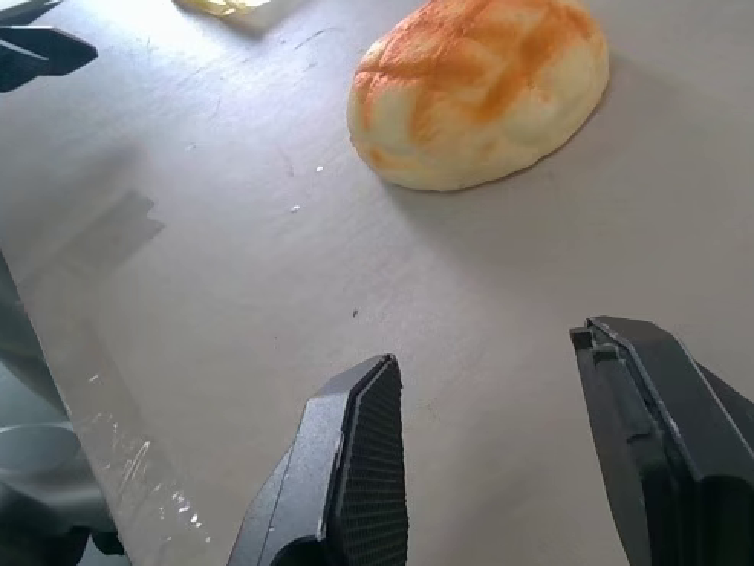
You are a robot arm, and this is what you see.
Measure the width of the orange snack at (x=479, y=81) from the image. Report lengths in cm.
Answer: About 8.4 centimetres.
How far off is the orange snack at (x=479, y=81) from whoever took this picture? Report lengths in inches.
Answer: About 6.9 inches.
